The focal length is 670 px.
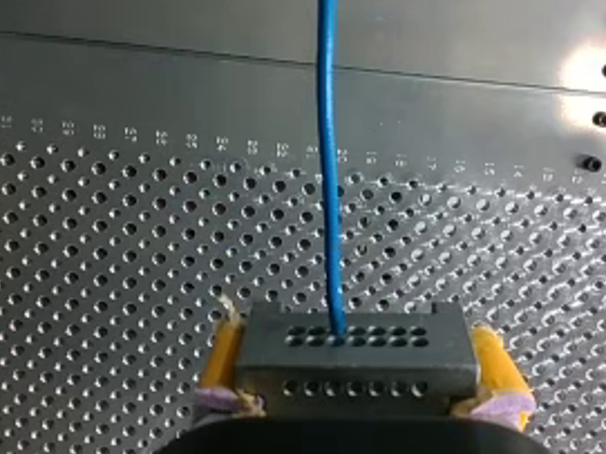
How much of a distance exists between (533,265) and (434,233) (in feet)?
0.245

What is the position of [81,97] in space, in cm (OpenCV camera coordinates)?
(-14.2, -8.3, 44.9)

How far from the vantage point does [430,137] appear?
44.2 centimetres

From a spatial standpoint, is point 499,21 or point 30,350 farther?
point 30,350

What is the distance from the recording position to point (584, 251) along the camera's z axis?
1.502 feet

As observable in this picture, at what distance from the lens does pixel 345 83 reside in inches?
17.15

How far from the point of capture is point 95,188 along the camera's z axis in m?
0.466

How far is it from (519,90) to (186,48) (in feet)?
0.705

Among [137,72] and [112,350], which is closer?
[137,72]

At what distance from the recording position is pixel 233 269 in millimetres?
476

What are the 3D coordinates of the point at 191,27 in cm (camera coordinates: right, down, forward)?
(-7.0, -12.4, 43.2)

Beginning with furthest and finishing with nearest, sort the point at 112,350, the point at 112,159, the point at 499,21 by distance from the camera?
1. the point at 112,350
2. the point at 112,159
3. the point at 499,21

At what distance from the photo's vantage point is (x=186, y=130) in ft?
1.479

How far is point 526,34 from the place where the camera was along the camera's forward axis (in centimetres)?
42.0

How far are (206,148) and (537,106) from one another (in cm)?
21.9

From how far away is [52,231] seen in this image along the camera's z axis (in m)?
0.476

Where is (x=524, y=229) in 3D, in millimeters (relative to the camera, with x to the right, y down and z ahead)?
(153, 1, 455)

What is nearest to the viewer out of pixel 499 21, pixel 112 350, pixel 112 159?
pixel 499 21

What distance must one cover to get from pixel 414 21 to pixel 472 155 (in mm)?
94

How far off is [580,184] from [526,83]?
78 mm

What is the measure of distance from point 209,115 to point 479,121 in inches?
6.98

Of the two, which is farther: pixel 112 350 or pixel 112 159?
pixel 112 350

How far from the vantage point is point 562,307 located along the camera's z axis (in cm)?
47.3
